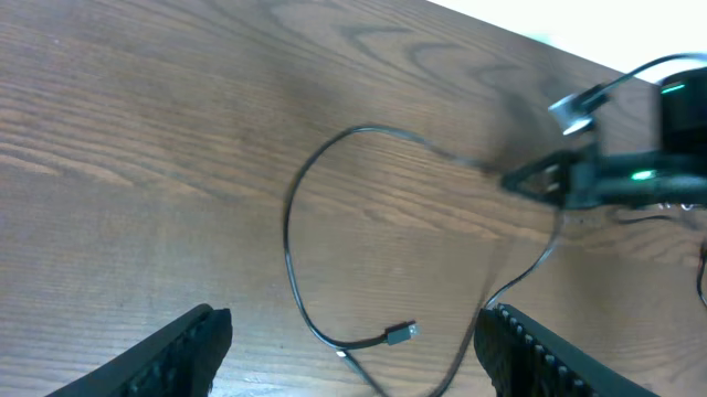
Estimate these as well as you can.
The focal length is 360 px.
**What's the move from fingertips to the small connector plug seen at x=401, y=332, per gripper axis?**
2.0 inches right, 9.5 inches down and 8.9 inches forward in the gripper frame.

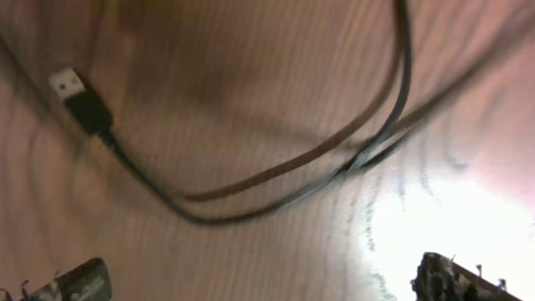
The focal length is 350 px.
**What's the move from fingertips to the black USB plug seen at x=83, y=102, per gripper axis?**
3.7 inches left, 1.1 inches up and 4.5 inches forward in the gripper frame.

